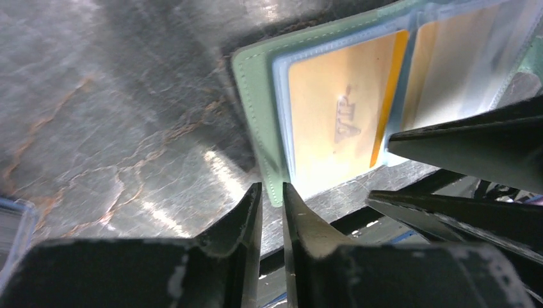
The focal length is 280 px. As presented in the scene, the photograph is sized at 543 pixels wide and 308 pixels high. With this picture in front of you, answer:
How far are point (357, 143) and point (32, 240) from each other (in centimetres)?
17.1

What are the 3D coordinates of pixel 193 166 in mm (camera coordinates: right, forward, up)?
(-41, 136, -5)

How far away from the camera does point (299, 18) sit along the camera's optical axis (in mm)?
104

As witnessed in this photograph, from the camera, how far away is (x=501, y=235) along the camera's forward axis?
0.090 m

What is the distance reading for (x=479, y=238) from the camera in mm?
106

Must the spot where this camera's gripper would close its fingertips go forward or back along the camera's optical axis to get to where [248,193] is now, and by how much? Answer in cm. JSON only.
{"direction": "back", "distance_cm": 2.5}

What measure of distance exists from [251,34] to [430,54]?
8.4 cm

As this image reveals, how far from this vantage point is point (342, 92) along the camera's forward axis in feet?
0.408

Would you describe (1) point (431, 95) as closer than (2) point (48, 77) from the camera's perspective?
No

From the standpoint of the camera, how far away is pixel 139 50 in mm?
94

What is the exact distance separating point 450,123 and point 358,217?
131 millimetres

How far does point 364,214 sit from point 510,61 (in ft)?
0.474

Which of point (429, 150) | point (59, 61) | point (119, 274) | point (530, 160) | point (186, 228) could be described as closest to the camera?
point (119, 274)

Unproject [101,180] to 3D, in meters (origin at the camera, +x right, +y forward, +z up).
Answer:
(-0.079, 0.124, -0.011)

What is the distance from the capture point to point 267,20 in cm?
10.1

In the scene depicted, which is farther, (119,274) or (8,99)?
(8,99)

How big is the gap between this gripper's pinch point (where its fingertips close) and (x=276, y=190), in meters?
0.014

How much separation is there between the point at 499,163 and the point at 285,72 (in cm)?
10.6

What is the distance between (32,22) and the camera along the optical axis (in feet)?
0.262

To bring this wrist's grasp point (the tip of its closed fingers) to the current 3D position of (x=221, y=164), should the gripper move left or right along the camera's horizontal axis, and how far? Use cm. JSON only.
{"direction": "left", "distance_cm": 2.6}

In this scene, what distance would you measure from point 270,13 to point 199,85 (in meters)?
0.038

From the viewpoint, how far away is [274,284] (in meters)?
0.265

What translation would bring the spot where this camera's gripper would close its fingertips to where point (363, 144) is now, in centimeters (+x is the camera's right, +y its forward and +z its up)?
(5.0, 0.4, 2.5)

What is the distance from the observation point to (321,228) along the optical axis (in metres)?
0.086

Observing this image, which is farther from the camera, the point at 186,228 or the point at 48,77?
the point at 186,228

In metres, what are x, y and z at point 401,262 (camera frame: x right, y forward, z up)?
(0.015, 0.032, -0.012)

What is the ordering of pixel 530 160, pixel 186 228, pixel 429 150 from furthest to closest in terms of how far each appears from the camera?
pixel 186 228 > pixel 429 150 > pixel 530 160
